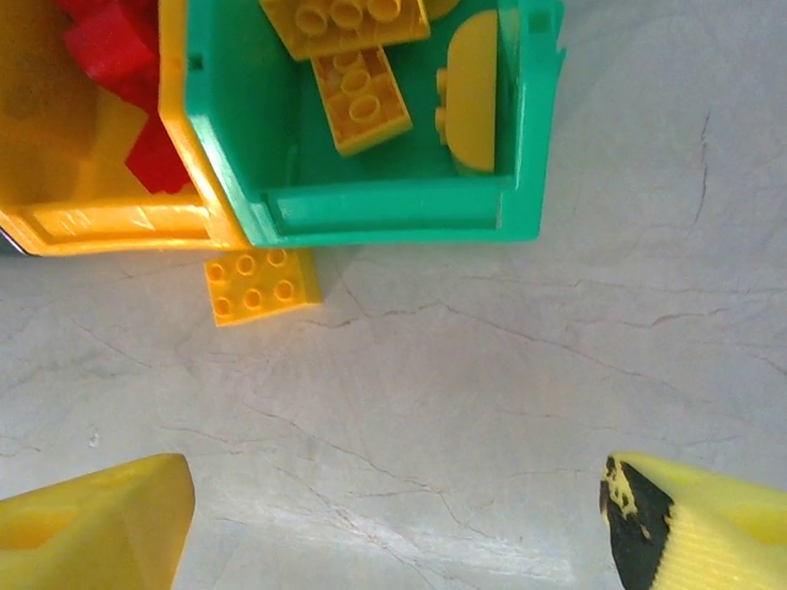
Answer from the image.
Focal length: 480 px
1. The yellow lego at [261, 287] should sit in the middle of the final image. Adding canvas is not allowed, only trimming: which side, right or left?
right
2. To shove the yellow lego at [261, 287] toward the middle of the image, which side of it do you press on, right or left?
left
